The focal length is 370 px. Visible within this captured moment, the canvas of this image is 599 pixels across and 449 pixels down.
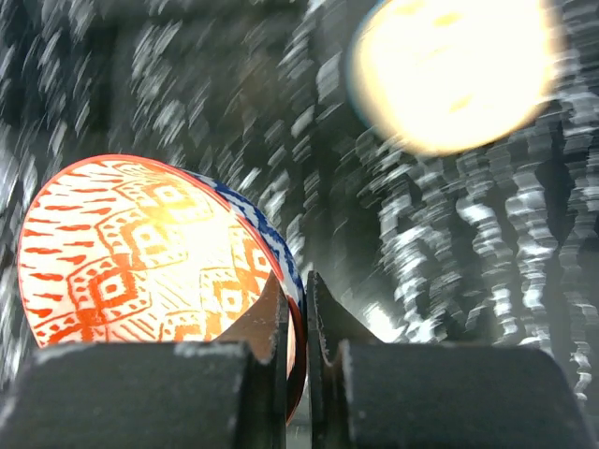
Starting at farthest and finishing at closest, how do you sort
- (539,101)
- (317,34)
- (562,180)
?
(317,34) > (562,180) > (539,101)

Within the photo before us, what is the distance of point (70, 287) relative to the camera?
0.157 m

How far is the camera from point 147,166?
127 mm

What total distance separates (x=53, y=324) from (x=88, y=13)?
55.8 cm

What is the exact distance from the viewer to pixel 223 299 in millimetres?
160

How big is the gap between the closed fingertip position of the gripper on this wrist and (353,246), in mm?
315

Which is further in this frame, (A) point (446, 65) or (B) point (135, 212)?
(A) point (446, 65)

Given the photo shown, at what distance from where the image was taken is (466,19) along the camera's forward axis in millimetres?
411

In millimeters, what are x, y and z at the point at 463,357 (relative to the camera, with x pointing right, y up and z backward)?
(14, -12, -33)

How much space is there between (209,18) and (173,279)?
456 mm

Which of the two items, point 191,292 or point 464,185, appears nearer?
point 191,292

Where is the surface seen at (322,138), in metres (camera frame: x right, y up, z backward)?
(0.024, 0.113, -0.464)

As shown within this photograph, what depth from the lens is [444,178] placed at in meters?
0.436

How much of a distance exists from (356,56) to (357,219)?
20.3 cm

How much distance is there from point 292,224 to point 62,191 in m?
0.343

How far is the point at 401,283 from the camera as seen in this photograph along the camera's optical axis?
44.7cm

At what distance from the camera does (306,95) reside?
0.467 meters

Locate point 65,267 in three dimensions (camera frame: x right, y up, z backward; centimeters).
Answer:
(-10.2, -1.7, -15.5)

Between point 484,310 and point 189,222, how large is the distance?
15.44 inches

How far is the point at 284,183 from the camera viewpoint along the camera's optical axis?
0.474 meters

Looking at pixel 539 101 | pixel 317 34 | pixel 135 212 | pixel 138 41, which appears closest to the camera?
pixel 135 212

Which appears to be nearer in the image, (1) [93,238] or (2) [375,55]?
(1) [93,238]

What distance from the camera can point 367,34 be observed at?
1.387 feet

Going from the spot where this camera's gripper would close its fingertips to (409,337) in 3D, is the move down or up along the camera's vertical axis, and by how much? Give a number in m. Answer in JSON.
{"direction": "down", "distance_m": 0.113}

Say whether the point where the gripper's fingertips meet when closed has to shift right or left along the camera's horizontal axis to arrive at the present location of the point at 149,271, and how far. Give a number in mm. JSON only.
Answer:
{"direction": "left", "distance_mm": 68}

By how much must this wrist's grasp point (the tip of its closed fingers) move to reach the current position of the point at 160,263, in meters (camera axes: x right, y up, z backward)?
(-0.062, 0.004, -0.014)

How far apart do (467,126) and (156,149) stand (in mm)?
401
